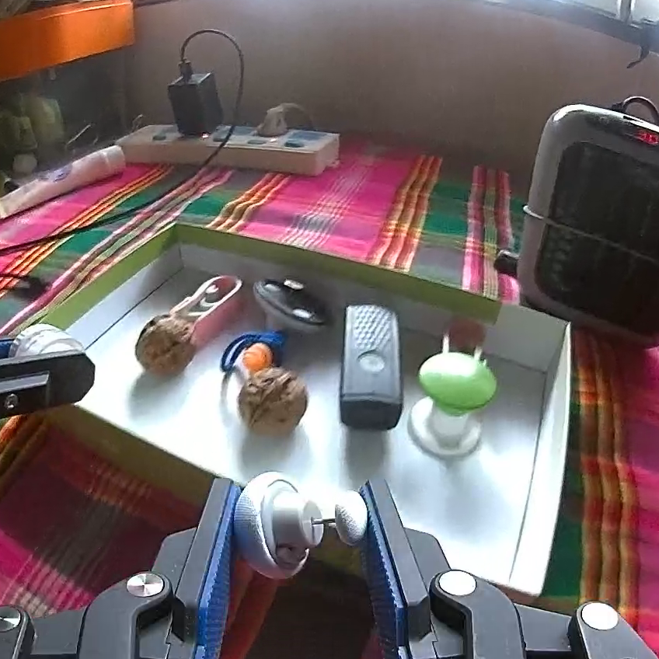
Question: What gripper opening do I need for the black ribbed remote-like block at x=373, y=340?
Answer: 2.6 cm.

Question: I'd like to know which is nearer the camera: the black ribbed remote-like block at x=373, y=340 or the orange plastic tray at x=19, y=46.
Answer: The black ribbed remote-like block.

